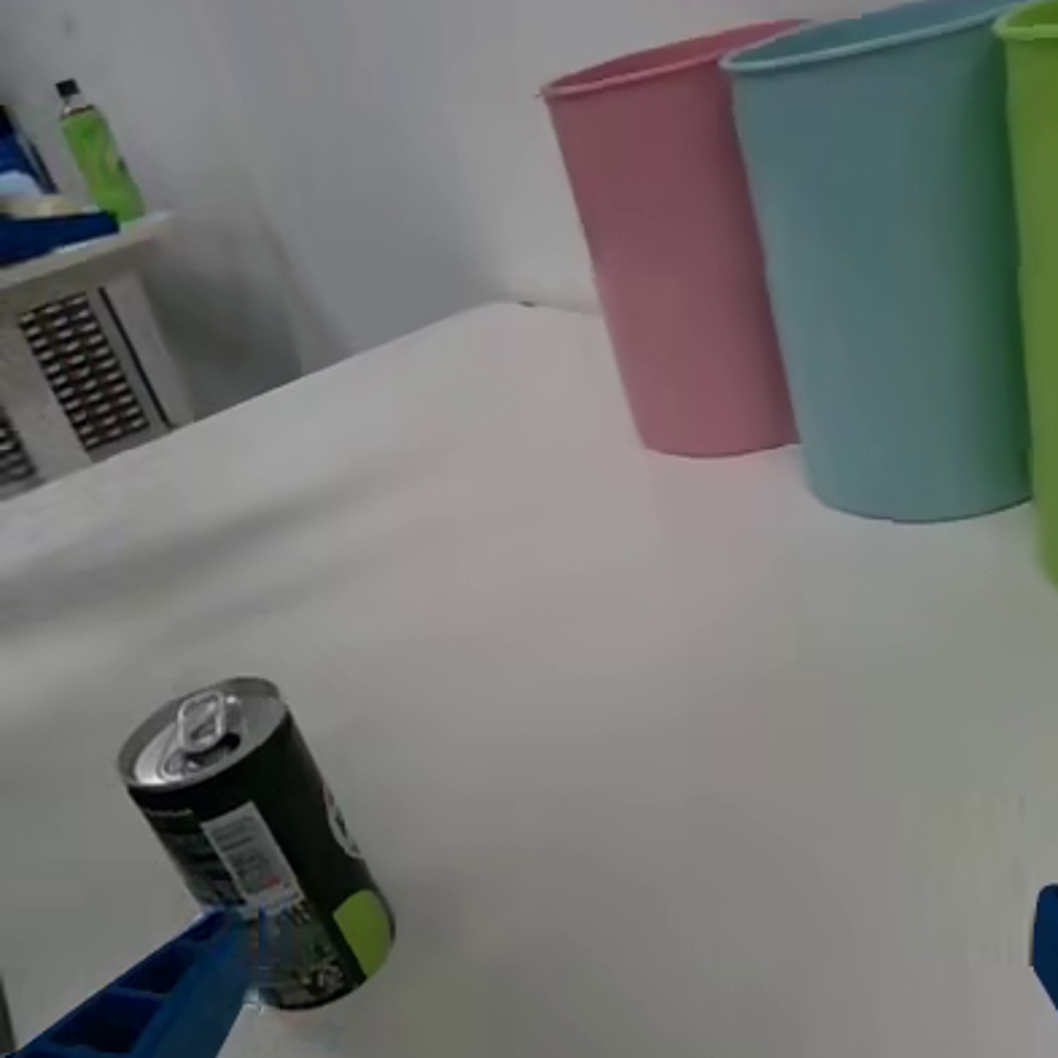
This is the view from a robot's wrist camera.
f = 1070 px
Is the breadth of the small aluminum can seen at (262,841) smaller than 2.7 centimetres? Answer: nope
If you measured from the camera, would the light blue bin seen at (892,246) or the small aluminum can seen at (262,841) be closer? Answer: The small aluminum can is closer.
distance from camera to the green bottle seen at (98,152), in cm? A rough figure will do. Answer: The green bottle seen at (98,152) sits about 160 centimetres away.
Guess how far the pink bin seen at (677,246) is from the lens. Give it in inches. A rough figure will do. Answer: Estimated at 23 inches.
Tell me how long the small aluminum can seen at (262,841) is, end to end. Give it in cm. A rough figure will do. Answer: Roughly 11 centimetres.
